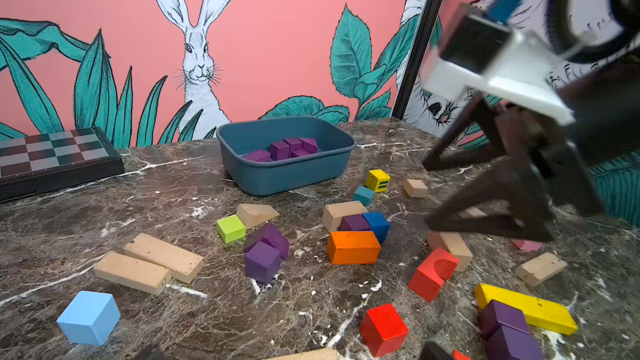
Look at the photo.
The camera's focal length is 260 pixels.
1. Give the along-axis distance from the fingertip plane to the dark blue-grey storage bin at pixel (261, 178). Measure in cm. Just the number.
32.2
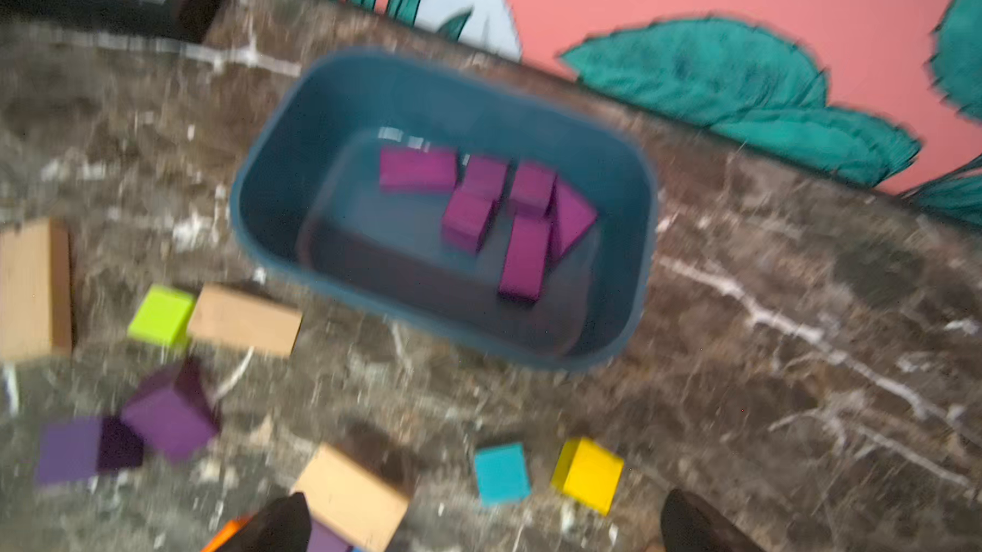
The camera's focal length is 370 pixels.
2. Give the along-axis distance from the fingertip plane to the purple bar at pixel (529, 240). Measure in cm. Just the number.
19.9
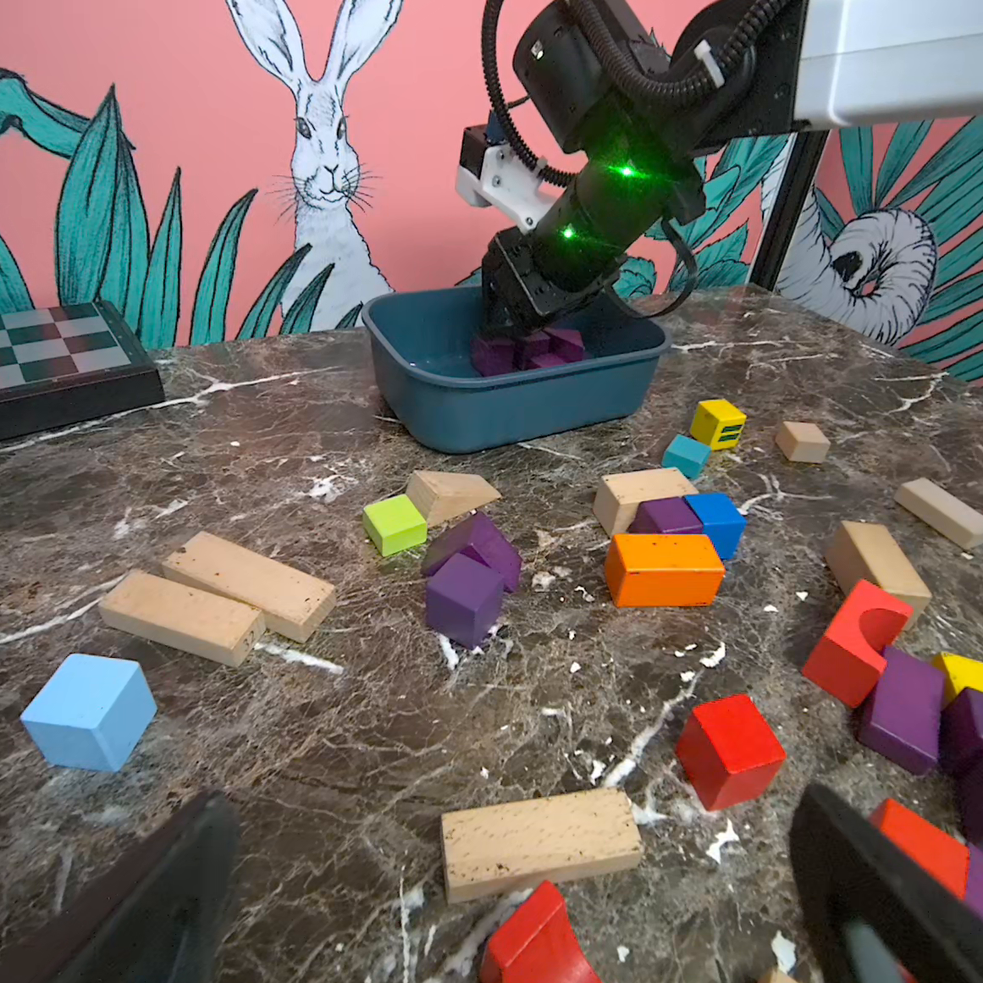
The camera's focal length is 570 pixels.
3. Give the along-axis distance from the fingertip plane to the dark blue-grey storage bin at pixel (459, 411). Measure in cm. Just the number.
32.3
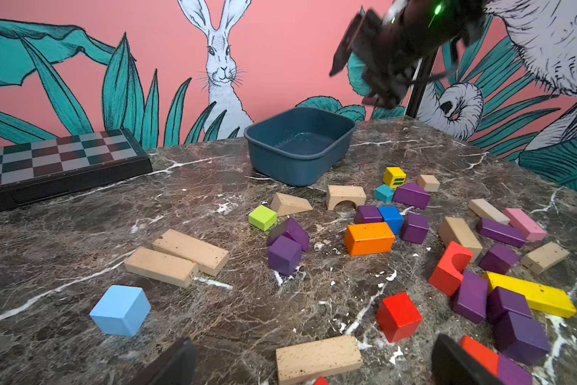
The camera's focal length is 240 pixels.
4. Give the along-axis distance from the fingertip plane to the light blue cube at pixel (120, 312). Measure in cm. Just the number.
8.7
